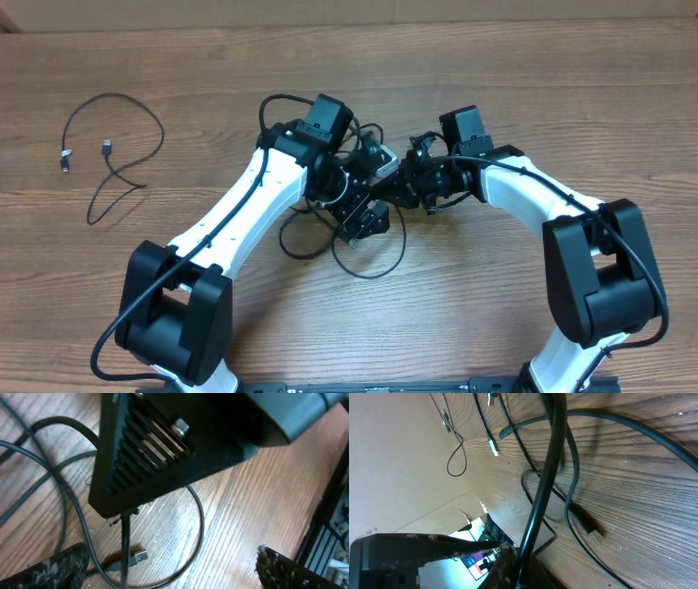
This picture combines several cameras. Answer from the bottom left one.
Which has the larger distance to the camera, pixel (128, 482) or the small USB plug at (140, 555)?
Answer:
small USB plug at (140, 555)
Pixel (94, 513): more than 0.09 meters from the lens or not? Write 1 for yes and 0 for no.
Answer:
1
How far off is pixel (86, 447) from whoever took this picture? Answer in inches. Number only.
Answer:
7
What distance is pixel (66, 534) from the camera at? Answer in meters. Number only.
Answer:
0.17
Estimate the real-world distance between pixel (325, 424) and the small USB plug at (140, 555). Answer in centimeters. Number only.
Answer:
38
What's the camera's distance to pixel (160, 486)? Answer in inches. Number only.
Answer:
3
